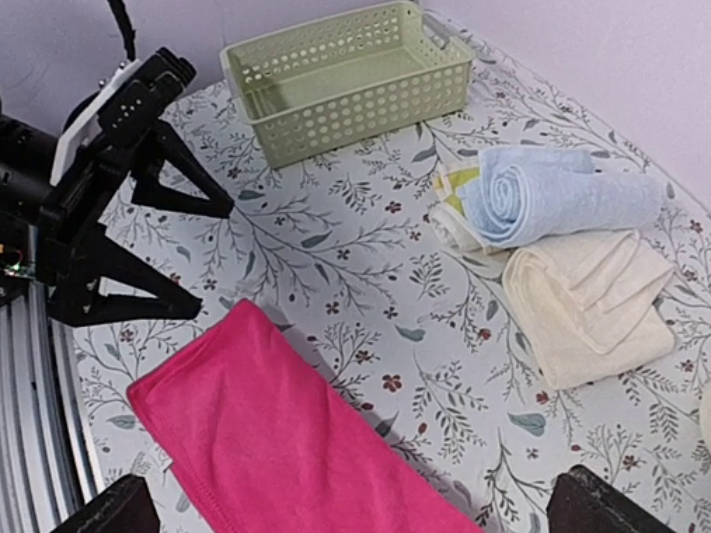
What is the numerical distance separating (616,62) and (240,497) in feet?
2.039

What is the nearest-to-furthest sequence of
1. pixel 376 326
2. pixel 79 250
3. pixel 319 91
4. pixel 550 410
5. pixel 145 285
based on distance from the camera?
pixel 79 250, pixel 145 285, pixel 550 410, pixel 376 326, pixel 319 91

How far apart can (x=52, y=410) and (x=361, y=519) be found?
328 millimetres

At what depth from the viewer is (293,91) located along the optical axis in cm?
66.2

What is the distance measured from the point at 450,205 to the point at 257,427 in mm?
266

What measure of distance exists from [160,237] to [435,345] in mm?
332

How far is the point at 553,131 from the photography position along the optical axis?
1.840ft

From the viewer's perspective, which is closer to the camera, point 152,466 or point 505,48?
point 152,466

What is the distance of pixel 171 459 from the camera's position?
37.0 centimetres

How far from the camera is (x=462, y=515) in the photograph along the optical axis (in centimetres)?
30.3

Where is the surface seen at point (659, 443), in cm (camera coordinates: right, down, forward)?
(25.9, 15.2, 33.2)

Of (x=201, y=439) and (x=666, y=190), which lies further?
(x=666, y=190)

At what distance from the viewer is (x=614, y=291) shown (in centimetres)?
39.7

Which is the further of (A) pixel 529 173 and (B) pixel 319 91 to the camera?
(B) pixel 319 91

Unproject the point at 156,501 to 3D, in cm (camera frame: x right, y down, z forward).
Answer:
(-17.0, 20.2, 35.2)

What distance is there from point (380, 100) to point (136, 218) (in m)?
0.330

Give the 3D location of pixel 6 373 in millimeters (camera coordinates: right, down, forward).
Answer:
(-395, 123, 432)

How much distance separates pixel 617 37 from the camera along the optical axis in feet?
1.551

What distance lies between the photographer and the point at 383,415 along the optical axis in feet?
1.253

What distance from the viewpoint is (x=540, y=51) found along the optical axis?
23.95 inches

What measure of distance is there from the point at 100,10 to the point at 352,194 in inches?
19.12

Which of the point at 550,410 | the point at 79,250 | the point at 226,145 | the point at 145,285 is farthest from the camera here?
the point at 226,145

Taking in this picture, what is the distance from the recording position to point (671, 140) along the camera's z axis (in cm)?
47.5
